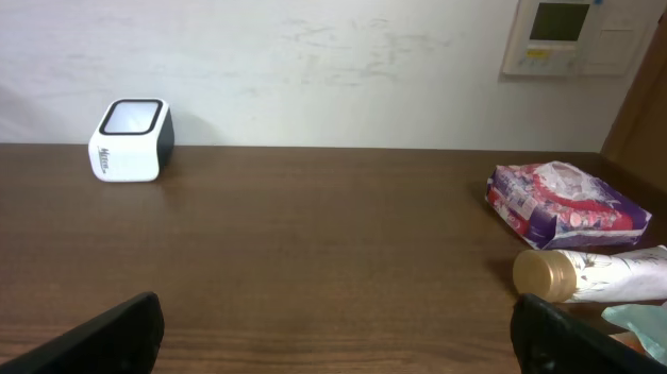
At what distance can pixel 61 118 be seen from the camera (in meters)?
0.588

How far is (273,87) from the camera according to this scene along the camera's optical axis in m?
0.590

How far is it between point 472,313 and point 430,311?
39 millimetres

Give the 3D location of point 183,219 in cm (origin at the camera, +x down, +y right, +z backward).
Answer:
(4.0, -18.5, -42.3)

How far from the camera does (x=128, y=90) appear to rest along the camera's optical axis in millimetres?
575

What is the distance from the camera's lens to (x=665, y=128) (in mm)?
564

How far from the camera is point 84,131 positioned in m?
0.602

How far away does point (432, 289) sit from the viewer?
1.110ft

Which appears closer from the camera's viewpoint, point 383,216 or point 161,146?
point 383,216

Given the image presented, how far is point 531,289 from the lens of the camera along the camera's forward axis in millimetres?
316

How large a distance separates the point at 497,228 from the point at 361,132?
11.75 inches

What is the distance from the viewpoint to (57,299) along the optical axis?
0.308 metres

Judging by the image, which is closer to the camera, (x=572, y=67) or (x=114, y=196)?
(x=114, y=196)

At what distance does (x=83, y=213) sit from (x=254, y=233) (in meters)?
0.221

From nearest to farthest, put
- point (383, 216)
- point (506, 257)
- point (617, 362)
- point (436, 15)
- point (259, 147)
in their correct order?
point (617, 362) → point (506, 257) → point (383, 216) → point (436, 15) → point (259, 147)

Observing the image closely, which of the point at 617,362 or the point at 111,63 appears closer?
the point at 617,362

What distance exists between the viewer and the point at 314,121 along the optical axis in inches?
24.54

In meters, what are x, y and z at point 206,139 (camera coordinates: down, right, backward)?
(-0.086, -0.230, -0.624)

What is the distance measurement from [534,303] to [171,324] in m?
0.291

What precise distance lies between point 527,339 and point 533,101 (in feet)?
2.156

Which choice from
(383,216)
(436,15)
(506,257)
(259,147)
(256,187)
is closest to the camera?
(506,257)

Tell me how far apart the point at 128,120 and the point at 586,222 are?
610 mm

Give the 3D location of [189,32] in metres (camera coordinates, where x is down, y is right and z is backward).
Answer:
(-0.245, -0.227, -0.541)
